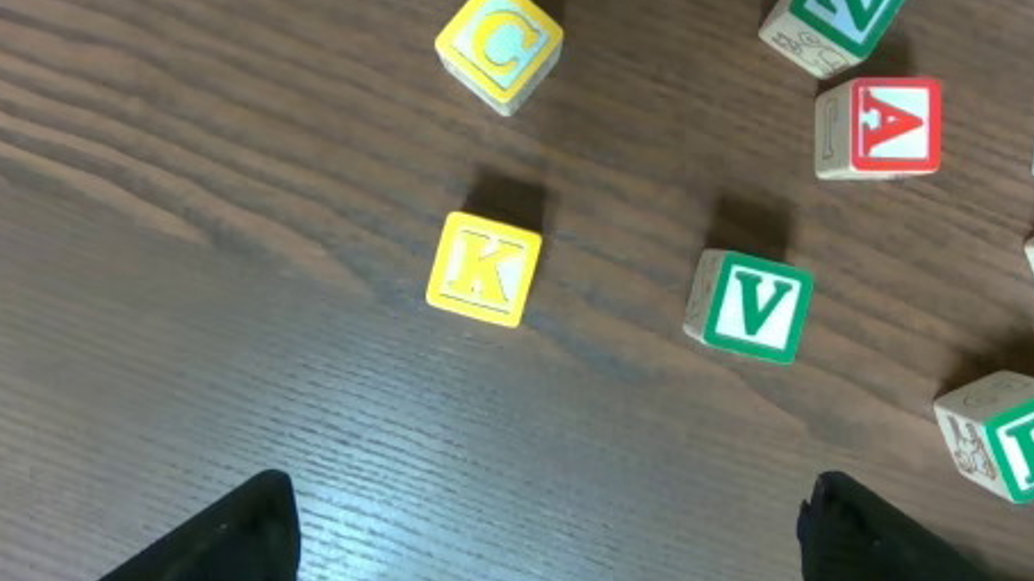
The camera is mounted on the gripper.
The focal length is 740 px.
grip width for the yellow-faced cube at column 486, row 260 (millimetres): 30
